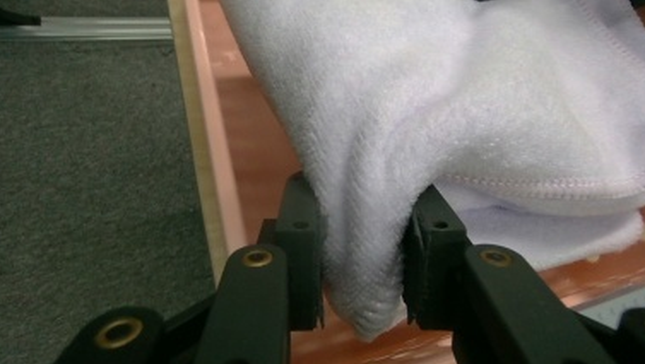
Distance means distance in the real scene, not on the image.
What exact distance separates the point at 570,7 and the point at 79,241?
95.7cm

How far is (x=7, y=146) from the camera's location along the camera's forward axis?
2.911ft

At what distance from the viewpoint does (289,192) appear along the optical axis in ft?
0.30

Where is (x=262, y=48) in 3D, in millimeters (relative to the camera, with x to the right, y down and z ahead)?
(-17, -39, 107)

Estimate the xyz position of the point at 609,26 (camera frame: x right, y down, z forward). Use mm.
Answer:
(130, -70, 166)

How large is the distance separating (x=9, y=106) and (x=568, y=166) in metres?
1.22

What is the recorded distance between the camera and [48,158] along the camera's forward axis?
0.90 meters

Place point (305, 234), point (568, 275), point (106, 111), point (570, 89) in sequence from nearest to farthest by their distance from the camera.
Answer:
point (305, 234)
point (570, 89)
point (568, 275)
point (106, 111)

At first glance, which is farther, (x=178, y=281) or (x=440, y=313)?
(x=178, y=281)

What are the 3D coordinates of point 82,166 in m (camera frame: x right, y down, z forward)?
(-0.594, -0.038, 0.910)

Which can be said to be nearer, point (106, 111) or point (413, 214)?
point (413, 214)

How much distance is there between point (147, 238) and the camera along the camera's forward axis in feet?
2.85

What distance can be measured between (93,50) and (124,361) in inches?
50.95

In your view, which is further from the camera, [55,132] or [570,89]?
[55,132]

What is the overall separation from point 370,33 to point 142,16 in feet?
4.41

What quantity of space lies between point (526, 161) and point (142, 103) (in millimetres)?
1105

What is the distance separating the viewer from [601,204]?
0.439ft

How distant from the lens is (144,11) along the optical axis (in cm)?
121.4

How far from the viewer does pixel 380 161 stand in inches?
3.44

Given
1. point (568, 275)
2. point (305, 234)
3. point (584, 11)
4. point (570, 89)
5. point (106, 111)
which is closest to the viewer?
point (305, 234)

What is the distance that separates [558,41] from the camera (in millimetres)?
162

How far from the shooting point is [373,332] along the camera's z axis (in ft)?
0.31

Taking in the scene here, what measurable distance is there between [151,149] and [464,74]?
1003mm
